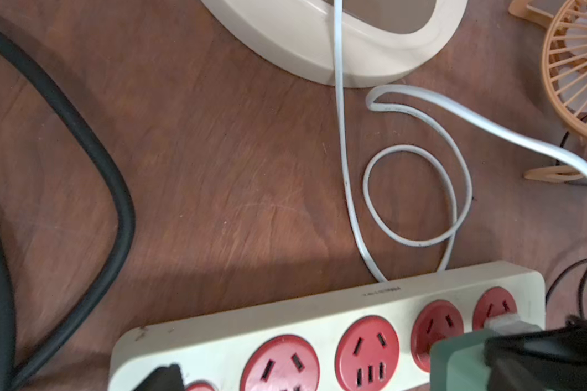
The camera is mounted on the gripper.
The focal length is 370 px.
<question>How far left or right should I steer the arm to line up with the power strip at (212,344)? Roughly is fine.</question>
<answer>Roughly 5 cm to the left for the power strip at (212,344).</answer>
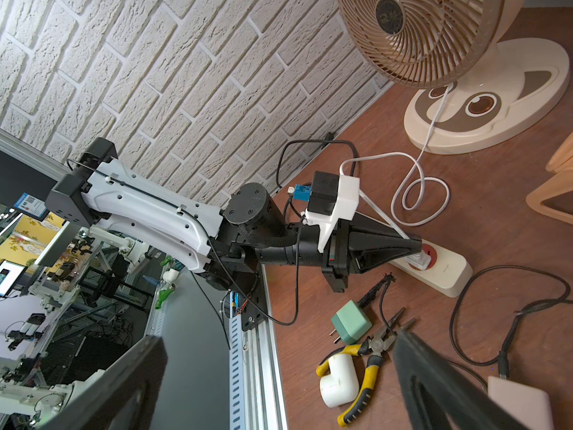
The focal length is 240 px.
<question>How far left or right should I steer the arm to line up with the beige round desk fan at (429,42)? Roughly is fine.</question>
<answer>Roughly 19 cm to the right for the beige round desk fan at (429,42).</answer>
